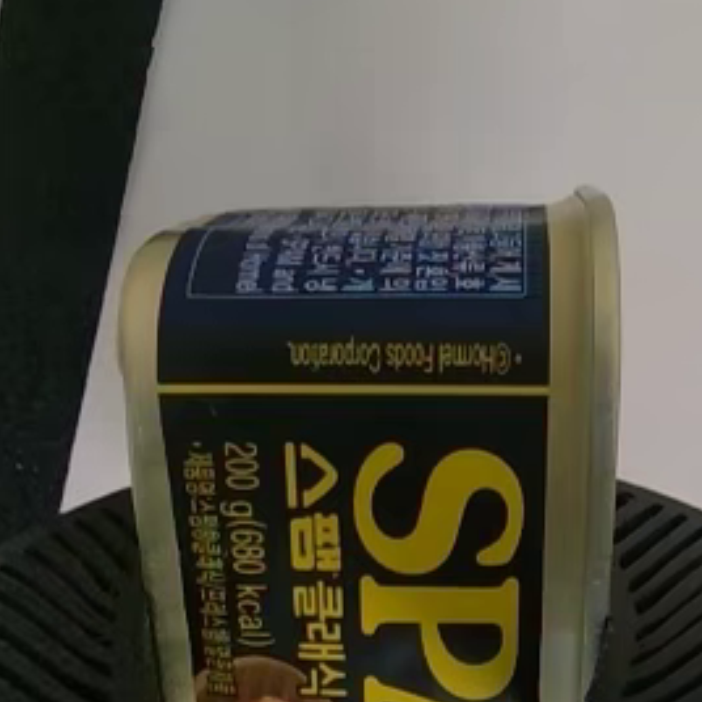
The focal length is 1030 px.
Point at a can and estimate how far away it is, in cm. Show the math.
Position in the image: (368, 561)
Opposite edges: (145, 574), (609, 574)
Span in pixels = 609 - 145 = 464 px
Real span: about 4.5 cm
Depth = focal length * real span / span in pixels = 1030 * 4.5 / 464 = 10.0 cm
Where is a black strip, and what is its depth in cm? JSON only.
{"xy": [53, 223], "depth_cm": 17.9}
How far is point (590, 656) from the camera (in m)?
0.099
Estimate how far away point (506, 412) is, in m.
0.092
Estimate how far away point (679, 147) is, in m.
0.206
